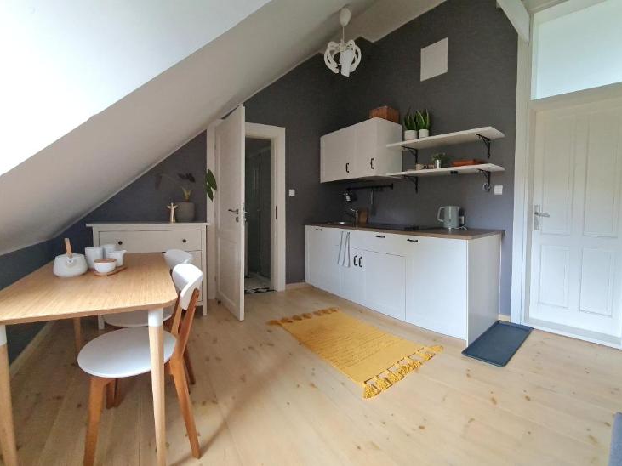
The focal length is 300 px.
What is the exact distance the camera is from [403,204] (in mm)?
3396

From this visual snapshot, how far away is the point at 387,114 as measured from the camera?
3281 mm

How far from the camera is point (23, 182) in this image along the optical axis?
3.96 ft

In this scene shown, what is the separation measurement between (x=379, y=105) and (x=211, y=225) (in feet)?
8.10

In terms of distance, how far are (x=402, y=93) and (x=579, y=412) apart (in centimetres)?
326

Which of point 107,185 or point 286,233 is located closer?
point 107,185

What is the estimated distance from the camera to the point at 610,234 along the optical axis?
2022 mm

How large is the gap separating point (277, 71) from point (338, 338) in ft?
9.19

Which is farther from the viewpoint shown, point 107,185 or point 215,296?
point 215,296

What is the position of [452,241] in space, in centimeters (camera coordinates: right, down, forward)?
(109, 6, 219)

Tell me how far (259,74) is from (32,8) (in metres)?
1.95

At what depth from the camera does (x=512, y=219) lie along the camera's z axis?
246cm

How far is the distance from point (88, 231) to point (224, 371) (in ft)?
6.95

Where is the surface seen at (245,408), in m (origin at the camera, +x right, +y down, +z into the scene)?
(-0.32, 0.92, 1.66)

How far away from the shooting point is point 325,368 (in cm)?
201

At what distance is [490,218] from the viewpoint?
2609 mm

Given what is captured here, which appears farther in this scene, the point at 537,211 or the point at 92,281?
the point at 537,211

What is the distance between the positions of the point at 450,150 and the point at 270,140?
2.42m

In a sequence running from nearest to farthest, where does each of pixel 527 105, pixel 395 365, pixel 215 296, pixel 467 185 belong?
pixel 395 365, pixel 527 105, pixel 467 185, pixel 215 296

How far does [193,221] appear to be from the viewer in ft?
11.1

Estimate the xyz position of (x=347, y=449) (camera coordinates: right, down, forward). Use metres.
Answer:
(0.17, 0.95, 1.32)

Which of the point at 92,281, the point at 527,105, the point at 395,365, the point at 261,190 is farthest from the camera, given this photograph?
the point at 261,190

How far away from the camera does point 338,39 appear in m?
3.85
